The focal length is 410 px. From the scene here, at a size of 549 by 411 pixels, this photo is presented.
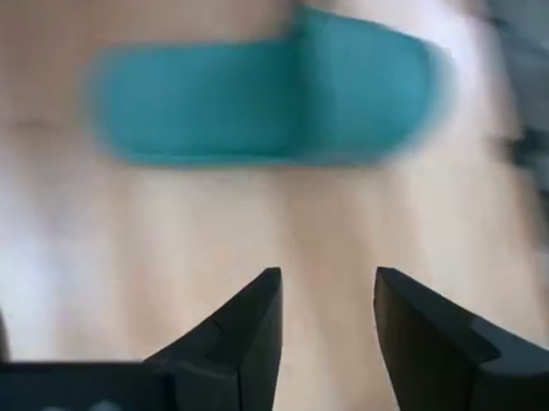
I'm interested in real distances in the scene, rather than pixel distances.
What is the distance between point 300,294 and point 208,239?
0.261 feet

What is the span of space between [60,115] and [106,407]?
29.3 centimetres

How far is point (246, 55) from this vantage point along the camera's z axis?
294 millimetres

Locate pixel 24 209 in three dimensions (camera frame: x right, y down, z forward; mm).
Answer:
(-163, 3, 271)

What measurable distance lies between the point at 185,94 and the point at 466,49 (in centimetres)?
27.0

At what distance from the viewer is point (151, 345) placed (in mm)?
275

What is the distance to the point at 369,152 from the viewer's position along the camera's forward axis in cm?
29.3

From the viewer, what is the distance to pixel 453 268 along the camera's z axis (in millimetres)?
336

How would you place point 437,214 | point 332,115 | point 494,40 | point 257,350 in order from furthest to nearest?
1. point 494,40
2. point 437,214
3. point 332,115
4. point 257,350

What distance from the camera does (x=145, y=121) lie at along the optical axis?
0.274 m

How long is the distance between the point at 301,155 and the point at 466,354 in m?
0.245

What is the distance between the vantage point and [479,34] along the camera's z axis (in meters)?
0.383

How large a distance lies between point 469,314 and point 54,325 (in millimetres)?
267

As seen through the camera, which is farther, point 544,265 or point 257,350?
point 544,265

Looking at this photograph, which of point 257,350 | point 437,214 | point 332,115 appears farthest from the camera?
point 437,214

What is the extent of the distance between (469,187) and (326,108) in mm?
172

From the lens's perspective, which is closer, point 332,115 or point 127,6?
point 332,115

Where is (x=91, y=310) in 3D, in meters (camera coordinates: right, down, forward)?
(-0.120, 0.070, 0.270)

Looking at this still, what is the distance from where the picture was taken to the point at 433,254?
334 millimetres

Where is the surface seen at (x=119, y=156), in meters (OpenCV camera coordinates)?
(-0.109, -0.034, 0.290)

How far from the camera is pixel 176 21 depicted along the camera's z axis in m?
0.316

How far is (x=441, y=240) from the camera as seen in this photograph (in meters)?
0.337
